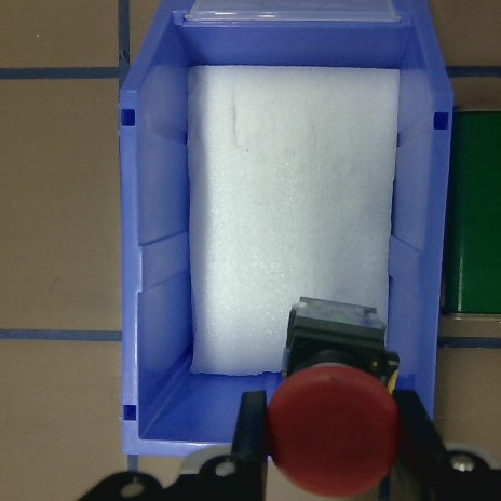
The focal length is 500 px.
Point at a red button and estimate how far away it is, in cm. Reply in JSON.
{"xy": [333, 415], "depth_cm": 13.8}
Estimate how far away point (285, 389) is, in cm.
14.2
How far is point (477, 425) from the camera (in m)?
0.459
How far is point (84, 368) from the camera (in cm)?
46.7
